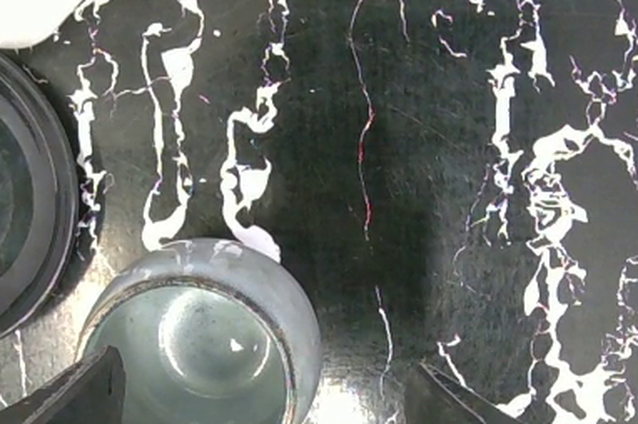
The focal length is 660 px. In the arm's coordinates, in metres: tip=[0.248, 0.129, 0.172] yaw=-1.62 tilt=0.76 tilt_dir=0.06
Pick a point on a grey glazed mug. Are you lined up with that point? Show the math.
Grey glazed mug: at (212, 329)
Going straight down, the gripper lands at: (284, 328)
Error right in the image ≈ -0.041 m
Error up in the image ≈ -0.014 m
Image right, in the arm's axes = (cos(yaw), sin(yaw)) = (cos(-1.62), sin(-1.62)) = (-0.049, -0.999)
Image up, in the arm's axes = (-sin(yaw), cos(yaw)) = (0.999, -0.049)
Move = error right × image right + error up × image up = -0.041 × (-0.049, -0.999) + (-0.014) × (0.999, -0.049) = (-0.012, 0.042) m
New position = tip + move = (0.248, 0.129) + (-0.012, 0.042) = (0.236, 0.171) m
Length of the move = √((-0.012)² + 0.042²) = 0.044 m
Lined up (within 0.02 m)? 0.044 ≥ 0.02, so no
